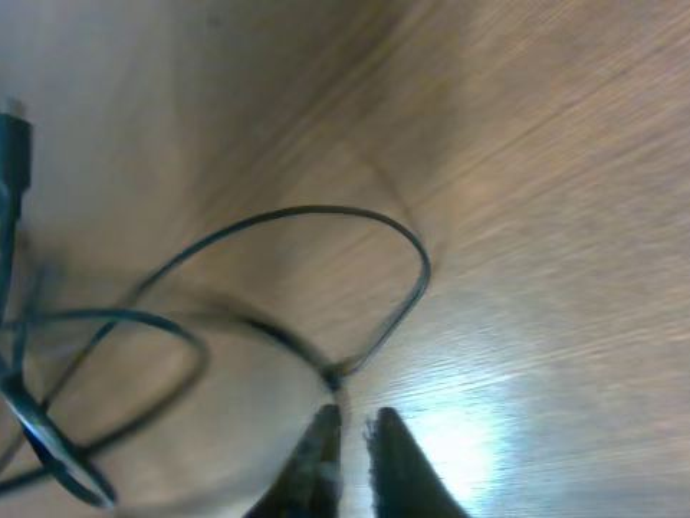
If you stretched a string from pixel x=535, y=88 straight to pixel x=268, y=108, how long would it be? 0.174 metres
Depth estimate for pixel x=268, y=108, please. 0.307 metres
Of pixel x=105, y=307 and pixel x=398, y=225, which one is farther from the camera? pixel x=105, y=307
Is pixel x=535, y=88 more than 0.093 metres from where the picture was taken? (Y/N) Y
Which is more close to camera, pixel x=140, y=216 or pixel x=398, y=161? pixel x=398, y=161
